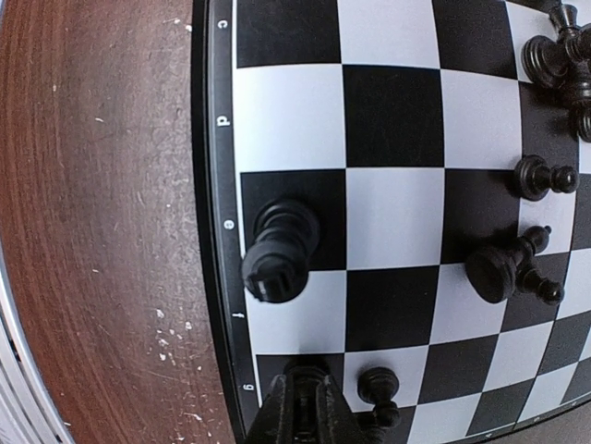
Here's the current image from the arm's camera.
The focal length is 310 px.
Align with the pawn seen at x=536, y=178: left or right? Right.
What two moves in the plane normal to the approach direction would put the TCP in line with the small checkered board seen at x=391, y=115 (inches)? Right by 1.0 inches; up by 3.2 inches.
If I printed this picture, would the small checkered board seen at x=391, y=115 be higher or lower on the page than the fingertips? Higher.
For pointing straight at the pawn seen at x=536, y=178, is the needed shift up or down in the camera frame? Up.
